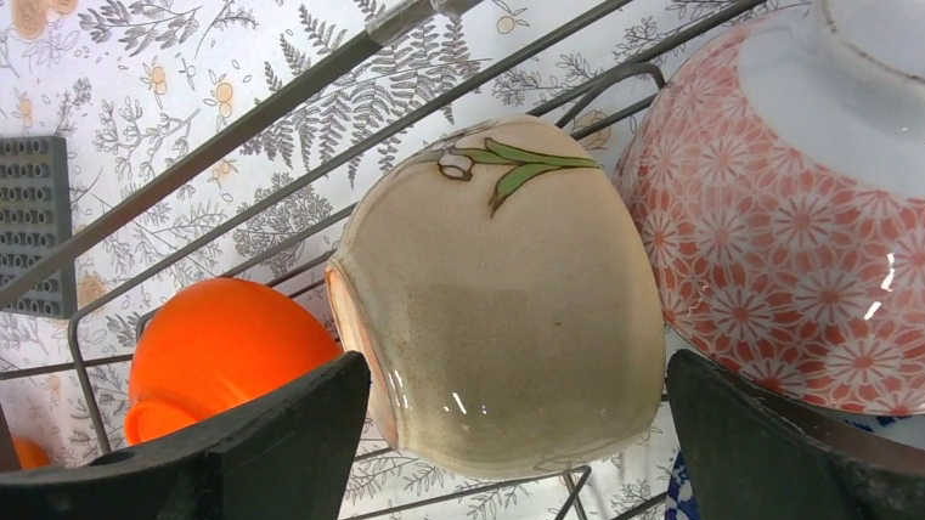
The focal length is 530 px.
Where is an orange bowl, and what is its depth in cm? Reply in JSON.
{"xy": [230, 340], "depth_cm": 22.2}
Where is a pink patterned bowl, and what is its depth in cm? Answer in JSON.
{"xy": [824, 167], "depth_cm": 10.3}
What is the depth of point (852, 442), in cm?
8.0
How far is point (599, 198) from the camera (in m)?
0.136
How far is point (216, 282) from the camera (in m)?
0.239
